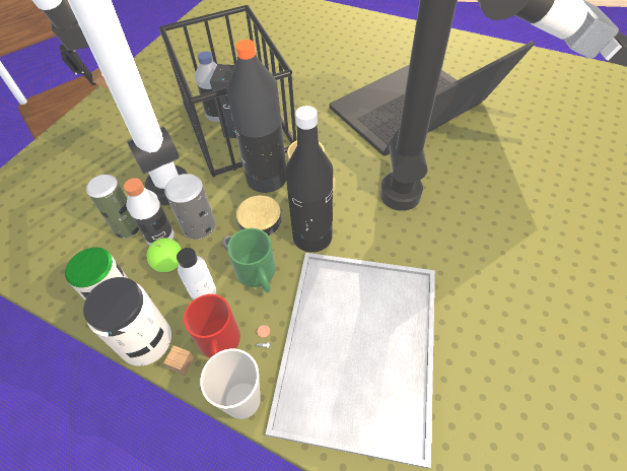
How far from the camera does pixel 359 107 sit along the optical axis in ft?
3.444

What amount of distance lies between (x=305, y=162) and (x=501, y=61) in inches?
18.68

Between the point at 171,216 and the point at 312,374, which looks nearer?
the point at 312,374

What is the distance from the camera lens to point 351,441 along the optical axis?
0.654 meters

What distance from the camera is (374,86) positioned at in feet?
3.579

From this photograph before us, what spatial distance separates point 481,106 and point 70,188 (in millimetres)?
949

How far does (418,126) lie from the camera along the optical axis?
2.378ft

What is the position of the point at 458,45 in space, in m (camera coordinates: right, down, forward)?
(0.392, -0.516, 1.200)

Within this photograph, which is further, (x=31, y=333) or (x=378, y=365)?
(x=31, y=333)

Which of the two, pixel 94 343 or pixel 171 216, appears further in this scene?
pixel 171 216

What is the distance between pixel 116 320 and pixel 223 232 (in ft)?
0.990

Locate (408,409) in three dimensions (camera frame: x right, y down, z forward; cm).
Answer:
(14.1, 25.7, 67.6)

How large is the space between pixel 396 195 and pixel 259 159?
272 mm

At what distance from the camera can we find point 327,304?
776 millimetres

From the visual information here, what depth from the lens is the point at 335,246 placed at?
0.845 m

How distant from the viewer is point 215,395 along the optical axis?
2.103 feet

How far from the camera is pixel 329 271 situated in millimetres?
811

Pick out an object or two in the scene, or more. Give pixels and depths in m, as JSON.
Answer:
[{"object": "bottle", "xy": [257, 120], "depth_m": 0.764}, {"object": "can", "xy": [190, 205], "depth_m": 0.775}]
